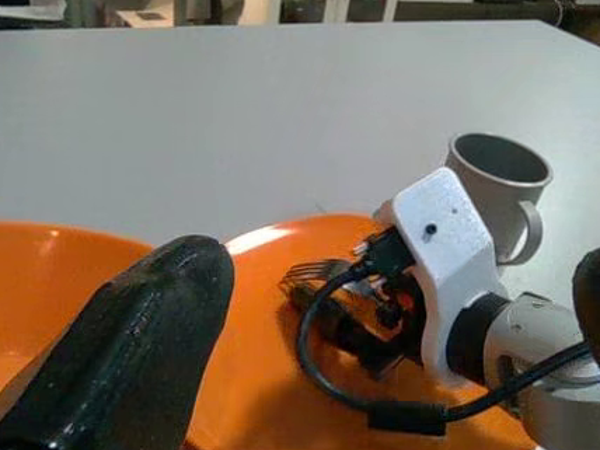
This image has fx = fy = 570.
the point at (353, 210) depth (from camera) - 44.5 cm.
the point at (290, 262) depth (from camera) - 37.3 cm.
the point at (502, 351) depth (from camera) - 25.1 cm.
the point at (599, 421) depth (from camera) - 21.6 cm.
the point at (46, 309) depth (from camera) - 29.9 cm.
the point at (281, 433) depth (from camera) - 27.2 cm.
